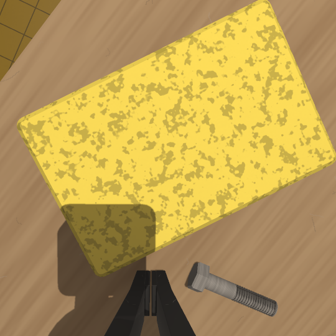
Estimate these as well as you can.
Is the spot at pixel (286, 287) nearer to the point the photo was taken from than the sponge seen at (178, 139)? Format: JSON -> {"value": false}
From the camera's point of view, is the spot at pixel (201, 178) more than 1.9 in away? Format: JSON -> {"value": true}
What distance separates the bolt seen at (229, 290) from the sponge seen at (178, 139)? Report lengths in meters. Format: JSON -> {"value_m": 0.080}
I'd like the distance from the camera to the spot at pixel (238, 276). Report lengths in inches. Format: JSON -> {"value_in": 6.0}
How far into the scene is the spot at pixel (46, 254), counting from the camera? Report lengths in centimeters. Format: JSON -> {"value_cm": 14.7}
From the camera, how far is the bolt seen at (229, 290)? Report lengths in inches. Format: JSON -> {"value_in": 5.6}
